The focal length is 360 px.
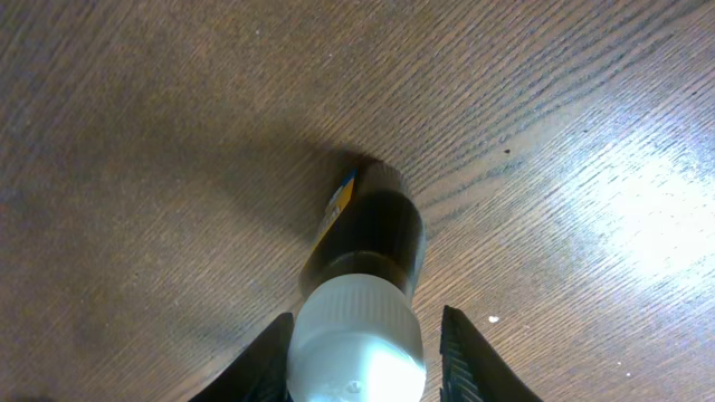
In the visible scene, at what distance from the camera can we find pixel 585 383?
0.680 ft

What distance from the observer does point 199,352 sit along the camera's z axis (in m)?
0.212

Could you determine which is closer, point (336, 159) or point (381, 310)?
point (381, 310)

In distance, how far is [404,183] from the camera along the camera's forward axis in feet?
0.560

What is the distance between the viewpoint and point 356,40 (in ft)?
0.514

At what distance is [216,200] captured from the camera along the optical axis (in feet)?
0.598

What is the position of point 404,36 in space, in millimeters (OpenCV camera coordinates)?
(22, -70, 155)

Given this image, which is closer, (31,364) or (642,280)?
(642,280)

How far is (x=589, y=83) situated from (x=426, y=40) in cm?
7.4

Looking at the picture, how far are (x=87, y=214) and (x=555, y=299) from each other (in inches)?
9.87

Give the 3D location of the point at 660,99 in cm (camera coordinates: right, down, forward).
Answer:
(13.5, -4.4, 15.9)

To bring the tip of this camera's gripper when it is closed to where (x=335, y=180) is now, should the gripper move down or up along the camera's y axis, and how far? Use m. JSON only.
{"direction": "up", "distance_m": 0.044}

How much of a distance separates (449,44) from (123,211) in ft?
0.589

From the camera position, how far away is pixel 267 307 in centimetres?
20.0

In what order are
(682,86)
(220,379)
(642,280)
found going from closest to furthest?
(220,379)
(682,86)
(642,280)

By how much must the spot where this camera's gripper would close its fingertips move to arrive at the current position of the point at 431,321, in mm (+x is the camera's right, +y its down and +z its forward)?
(43, 32, 104)

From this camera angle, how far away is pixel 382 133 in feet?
0.552

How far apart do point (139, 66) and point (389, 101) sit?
11.5 cm

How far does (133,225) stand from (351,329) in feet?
0.543

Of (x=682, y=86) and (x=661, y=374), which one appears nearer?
(x=682, y=86)

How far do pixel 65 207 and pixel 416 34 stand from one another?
0.195m

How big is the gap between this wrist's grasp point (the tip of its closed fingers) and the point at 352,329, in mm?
27

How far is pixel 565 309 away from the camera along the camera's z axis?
0.193 meters

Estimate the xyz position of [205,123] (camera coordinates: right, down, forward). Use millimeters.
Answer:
(-70, -36, 171)

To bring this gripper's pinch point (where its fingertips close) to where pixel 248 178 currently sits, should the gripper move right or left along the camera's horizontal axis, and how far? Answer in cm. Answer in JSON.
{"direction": "left", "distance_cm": 5.2}

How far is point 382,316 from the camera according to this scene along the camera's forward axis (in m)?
0.073

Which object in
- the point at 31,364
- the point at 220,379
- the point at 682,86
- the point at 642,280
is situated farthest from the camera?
the point at 31,364
